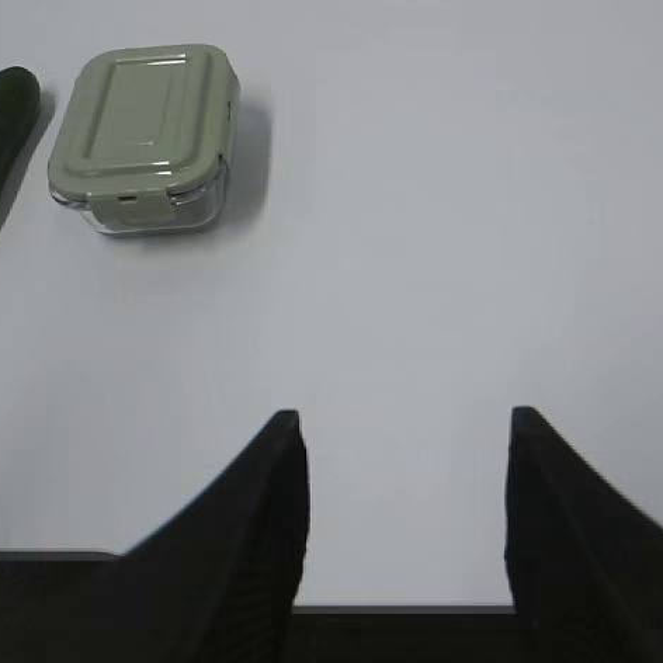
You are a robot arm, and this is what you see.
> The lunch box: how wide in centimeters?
roughly 10.3 cm
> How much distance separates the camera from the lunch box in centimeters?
roughly 41.7 cm
